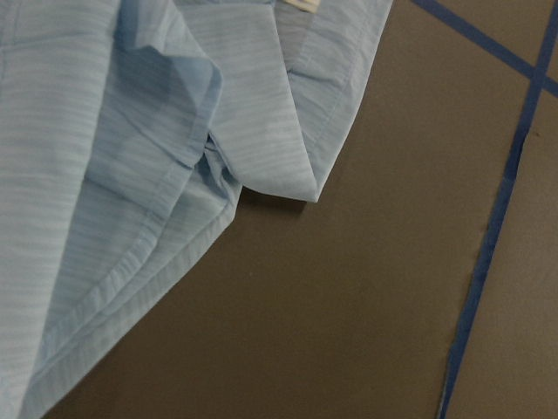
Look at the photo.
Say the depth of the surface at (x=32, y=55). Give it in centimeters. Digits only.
17.6

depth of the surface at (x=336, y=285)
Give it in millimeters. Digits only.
210

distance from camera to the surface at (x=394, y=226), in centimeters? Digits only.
22.4

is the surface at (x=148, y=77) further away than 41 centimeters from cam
no

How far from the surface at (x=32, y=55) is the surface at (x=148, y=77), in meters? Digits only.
0.049

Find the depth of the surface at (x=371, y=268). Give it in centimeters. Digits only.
21.7

